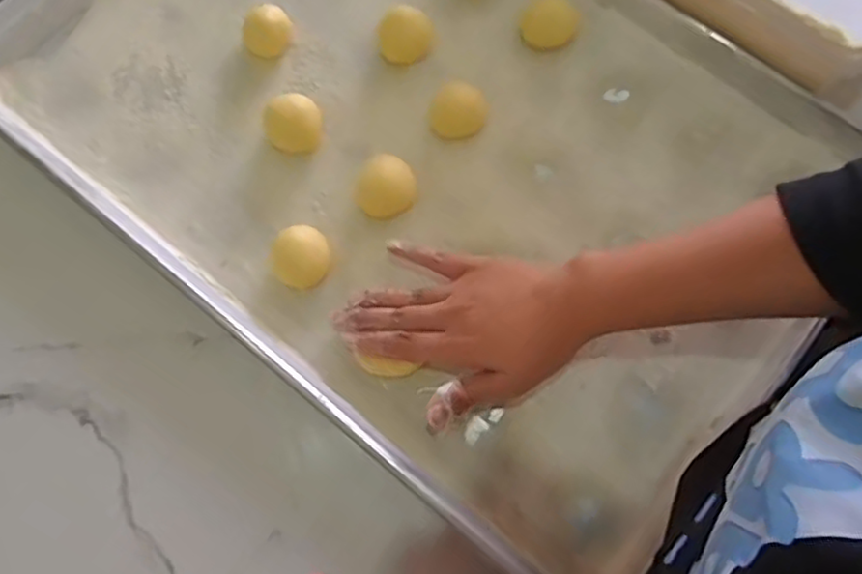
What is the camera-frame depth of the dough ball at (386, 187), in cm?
50.5
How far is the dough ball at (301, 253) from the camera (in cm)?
48.4
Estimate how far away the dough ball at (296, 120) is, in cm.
51.5
